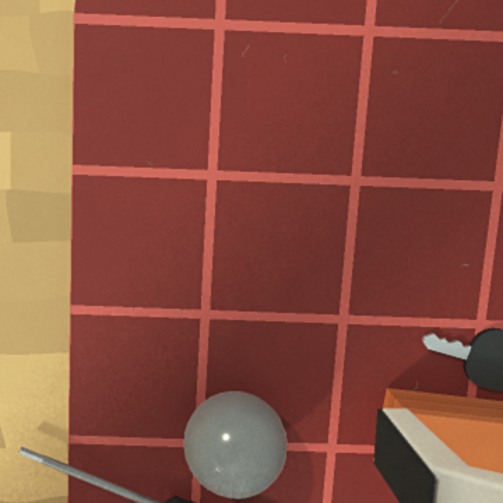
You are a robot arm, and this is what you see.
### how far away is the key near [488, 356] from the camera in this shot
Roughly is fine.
27cm

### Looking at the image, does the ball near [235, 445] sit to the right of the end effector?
Yes

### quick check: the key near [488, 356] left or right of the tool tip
Right

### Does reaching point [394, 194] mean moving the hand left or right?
Right

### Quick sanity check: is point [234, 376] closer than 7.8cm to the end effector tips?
No

